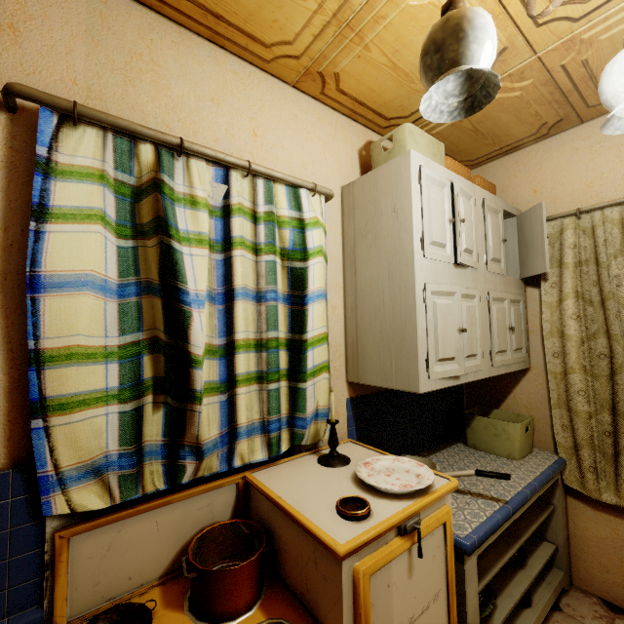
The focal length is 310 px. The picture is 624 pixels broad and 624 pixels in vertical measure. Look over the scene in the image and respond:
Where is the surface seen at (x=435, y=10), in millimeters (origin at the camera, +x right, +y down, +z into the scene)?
(499, -1220, 1262)

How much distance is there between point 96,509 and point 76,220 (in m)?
0.91

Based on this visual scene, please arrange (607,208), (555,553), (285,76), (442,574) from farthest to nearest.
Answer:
(555,553) → (607,208) → (285,76) → (442,574)

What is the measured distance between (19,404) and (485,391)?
2702 mm

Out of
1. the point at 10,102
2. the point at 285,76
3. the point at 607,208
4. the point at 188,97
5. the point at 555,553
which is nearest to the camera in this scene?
the point at 10,102

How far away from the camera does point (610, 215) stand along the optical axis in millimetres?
1795

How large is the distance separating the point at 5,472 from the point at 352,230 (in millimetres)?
1665

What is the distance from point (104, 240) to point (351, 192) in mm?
1235

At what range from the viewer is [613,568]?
1.84 m

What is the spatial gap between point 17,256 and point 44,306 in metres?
0.19

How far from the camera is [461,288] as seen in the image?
1612 mm

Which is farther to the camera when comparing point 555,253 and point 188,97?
point 555,253

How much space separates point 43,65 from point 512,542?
2.85 metres

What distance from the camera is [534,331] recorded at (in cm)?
218

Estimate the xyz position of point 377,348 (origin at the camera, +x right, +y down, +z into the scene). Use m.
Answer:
(0.33, 0.19, 1.58)

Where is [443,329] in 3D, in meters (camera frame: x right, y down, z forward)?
(0.62, 0.08, 1.48)

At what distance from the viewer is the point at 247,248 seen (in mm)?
1365

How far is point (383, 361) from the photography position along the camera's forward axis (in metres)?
1.55

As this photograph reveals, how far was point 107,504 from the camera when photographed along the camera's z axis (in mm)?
1000

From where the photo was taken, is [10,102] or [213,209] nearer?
[10,102]

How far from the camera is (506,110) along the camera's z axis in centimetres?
186

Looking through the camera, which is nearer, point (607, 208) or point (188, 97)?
point (188, 97)

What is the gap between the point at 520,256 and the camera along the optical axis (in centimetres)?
216
